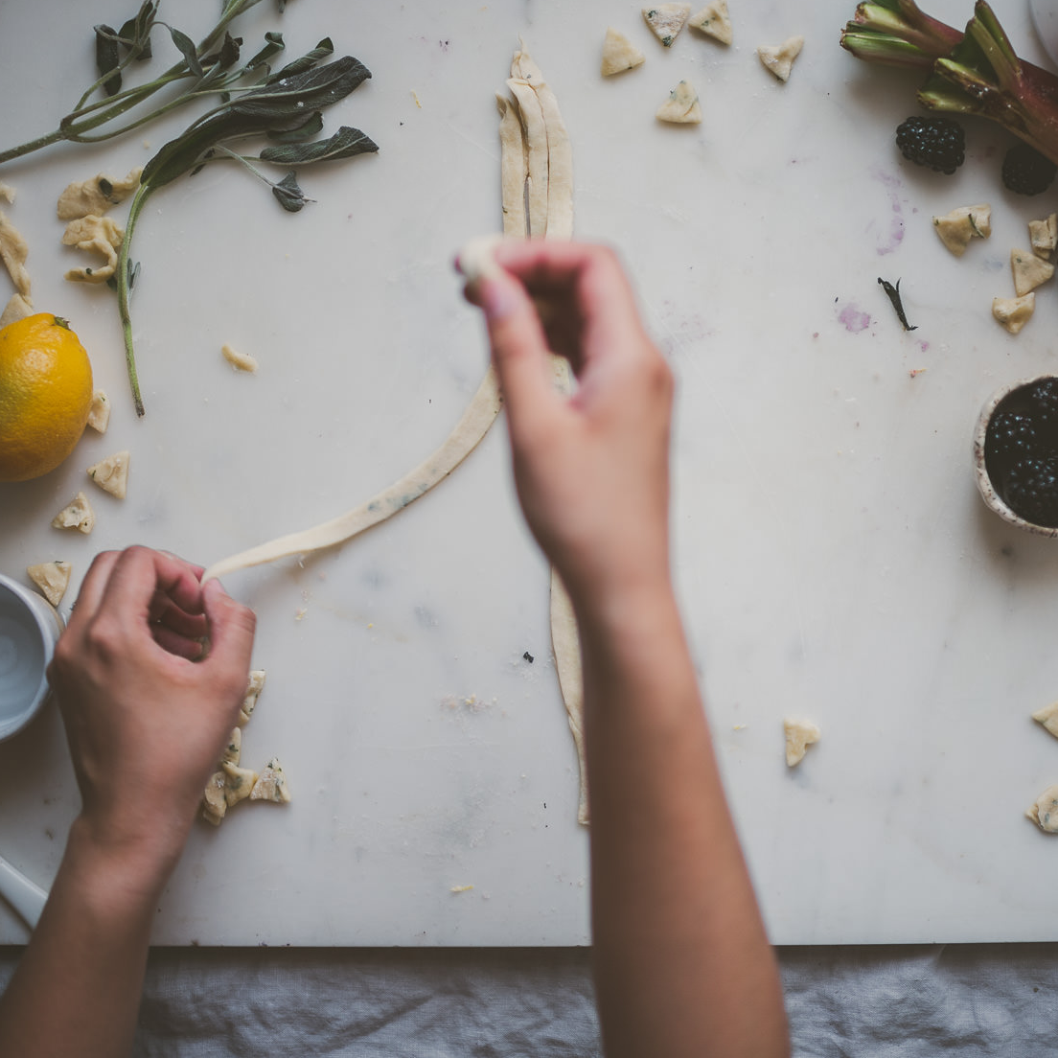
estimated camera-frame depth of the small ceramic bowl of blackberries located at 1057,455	49.3 cm
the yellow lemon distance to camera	47.4 cm
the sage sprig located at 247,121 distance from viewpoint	51.5 cm
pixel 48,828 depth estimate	52.2 cm
